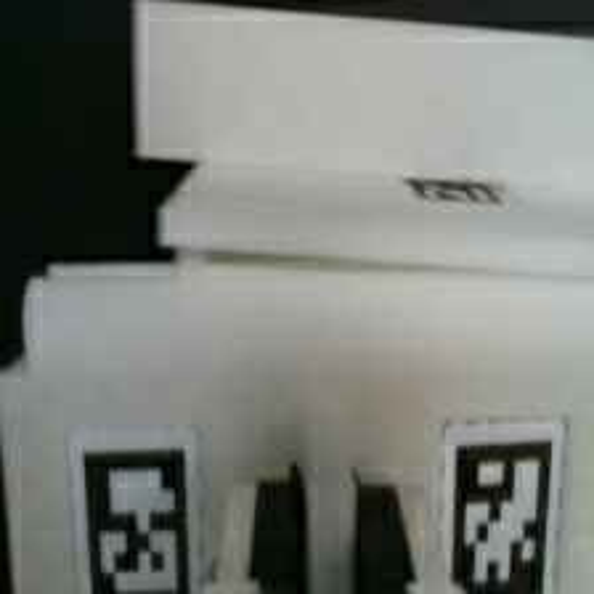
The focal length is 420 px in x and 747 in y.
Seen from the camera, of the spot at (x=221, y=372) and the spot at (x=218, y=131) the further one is the spot at (x=218, y=131).
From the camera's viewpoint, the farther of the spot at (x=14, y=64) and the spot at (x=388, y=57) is the spot at (x=14, y=64).
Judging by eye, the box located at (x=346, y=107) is 100 millimeters from the camera.
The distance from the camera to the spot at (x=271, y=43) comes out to 97 millimeters.
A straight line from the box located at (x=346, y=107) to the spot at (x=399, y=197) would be 18 millimeters long.
